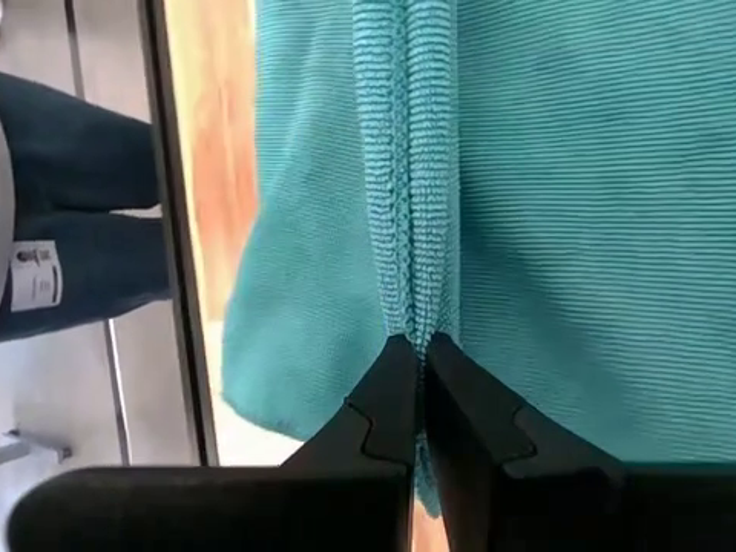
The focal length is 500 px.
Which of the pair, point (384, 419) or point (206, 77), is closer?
point (384, 419)

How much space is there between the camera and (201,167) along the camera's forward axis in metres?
0.202

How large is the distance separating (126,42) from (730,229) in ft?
6.070

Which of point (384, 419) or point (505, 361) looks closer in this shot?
point (384, 419)

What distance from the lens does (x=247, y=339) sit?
0.156m

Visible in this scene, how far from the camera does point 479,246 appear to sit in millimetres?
128

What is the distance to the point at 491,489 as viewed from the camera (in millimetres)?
62

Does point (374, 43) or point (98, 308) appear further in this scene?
point (98, 308)

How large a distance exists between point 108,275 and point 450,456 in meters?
0.823

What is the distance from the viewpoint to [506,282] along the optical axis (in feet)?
0.414

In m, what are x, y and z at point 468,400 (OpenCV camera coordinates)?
(0.015, 0.019, 0.074)

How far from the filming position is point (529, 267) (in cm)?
12.2

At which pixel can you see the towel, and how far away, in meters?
[414,307], 0.112 meters

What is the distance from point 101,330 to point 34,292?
1152 millimetres

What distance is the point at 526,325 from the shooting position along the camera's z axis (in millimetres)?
125

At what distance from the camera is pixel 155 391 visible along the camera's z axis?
1.603m

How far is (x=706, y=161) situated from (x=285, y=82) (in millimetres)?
113

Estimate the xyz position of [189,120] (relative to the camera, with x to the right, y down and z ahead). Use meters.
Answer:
(-0.073, -0.064, 0.204)
